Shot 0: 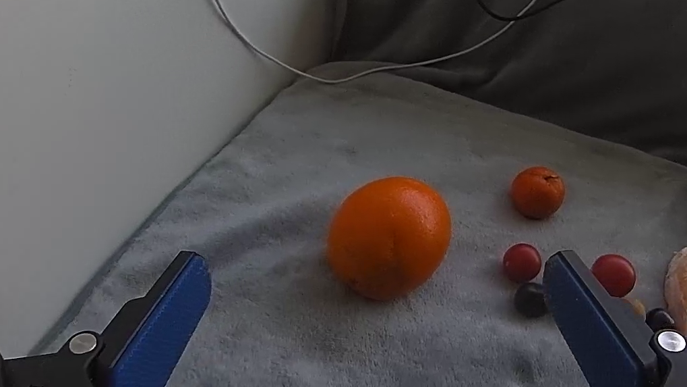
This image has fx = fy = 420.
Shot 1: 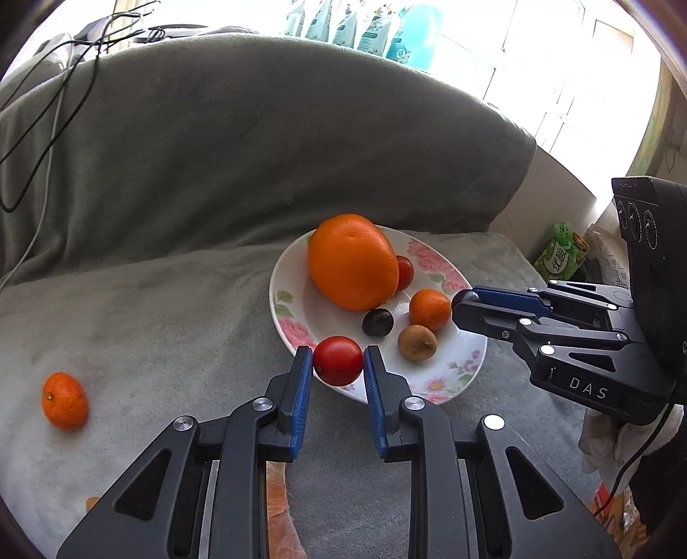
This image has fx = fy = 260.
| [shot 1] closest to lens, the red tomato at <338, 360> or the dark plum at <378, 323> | The red tomato. |
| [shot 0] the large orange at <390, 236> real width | 2.5 inches. |
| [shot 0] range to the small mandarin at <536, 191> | 11.2 inches. |
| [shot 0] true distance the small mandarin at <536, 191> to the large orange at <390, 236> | 5.4 inches. |
